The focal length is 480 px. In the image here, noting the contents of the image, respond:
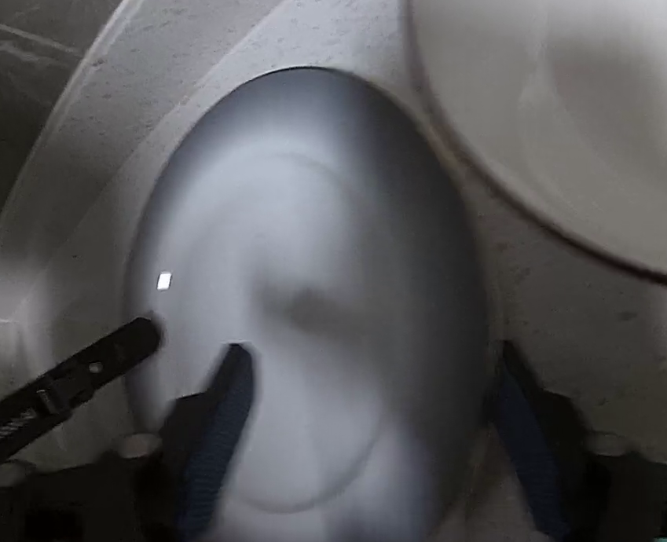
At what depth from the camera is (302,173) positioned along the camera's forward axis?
6.12 inches

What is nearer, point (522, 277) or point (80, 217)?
point (522, 277)

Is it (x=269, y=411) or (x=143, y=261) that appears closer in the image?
(x=269, y=411)

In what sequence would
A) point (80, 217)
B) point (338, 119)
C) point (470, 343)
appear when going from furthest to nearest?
point (80, 217) → point (338, 119) → point (470, 343)

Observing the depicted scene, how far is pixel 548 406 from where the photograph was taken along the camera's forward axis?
0.277ft

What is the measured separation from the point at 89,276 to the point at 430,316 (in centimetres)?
24.7

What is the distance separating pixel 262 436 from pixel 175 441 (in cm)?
8.0

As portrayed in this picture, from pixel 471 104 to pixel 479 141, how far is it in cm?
1.0

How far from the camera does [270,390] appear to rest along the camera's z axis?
15.7 centimetres

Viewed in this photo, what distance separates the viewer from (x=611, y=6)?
9.0 centimetres

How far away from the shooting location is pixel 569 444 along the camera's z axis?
0.074 metres

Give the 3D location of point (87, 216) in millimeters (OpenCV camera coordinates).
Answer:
(-166, -33, 296)

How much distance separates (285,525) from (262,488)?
0.016 meters

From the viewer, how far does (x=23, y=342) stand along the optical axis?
40.6 cm

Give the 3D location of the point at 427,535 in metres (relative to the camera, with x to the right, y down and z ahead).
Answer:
(0.024, 0.070, 0.113)

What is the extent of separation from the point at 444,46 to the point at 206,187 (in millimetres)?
137

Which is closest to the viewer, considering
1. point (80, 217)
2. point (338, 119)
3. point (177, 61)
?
point (338, 119)

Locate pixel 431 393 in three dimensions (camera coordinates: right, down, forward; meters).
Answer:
(0.024, 0.031, 0.117)

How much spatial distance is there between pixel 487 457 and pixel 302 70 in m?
0.134

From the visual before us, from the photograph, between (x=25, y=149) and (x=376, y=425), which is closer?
(x=376, y=425)

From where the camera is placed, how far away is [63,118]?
214mm

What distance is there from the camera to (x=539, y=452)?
7.8 cm

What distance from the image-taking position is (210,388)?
0.324 ft
